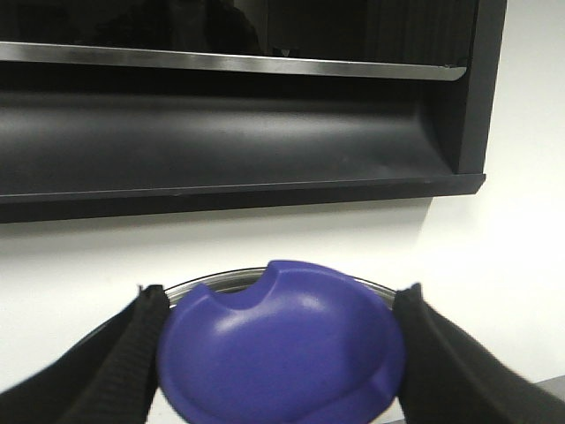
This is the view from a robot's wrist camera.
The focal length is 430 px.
Query: What is the distance between the camera and pixel (305, 131)? In m, please.
Result: 0.437 meters
Query: What is the distance between the camera and pixel (34, 323)? In m, please.
Result: 0.409 meters
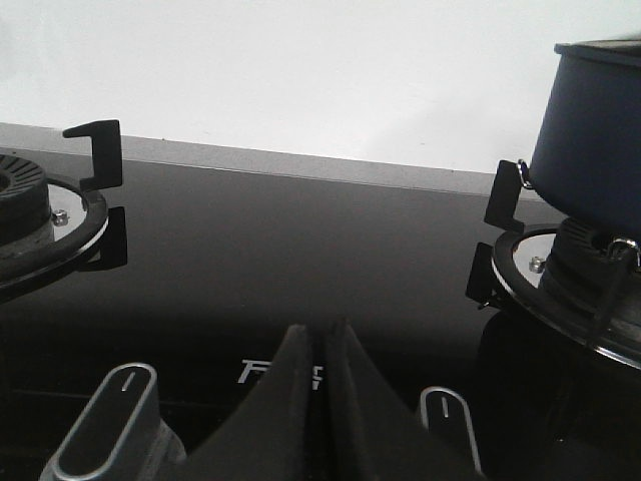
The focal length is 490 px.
Query: What is the distance between the camera and pixel (423, 36)? In m, please.
Result: 0.510 meters
Query: What is the distance between the camera and pixel (249, 33)? In m, please.
Result: 0.512 meters
